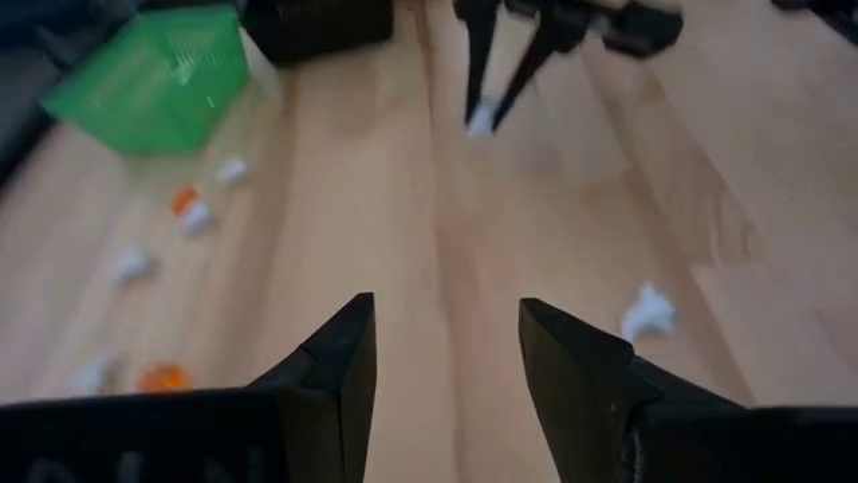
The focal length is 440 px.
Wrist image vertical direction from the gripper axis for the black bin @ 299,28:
up
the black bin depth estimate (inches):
16.0
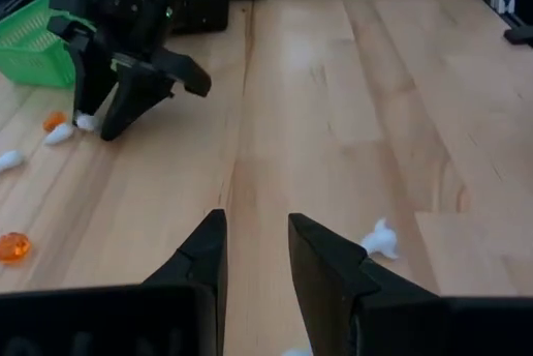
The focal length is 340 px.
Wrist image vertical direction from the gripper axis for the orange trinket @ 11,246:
down
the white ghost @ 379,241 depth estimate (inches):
8.9
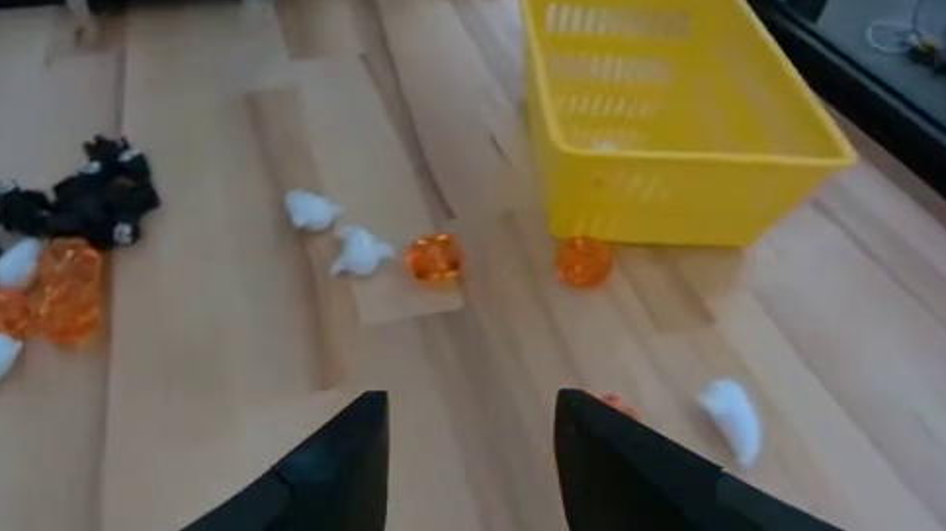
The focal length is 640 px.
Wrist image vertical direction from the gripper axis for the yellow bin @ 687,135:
up
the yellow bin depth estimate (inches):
13.0
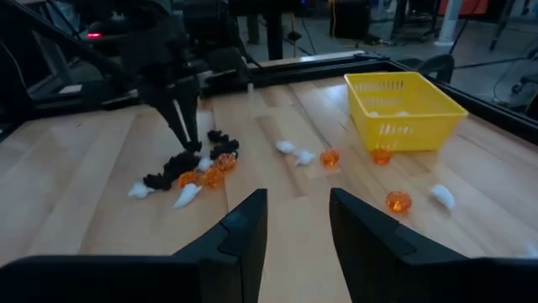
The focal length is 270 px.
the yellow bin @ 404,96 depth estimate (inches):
16.9
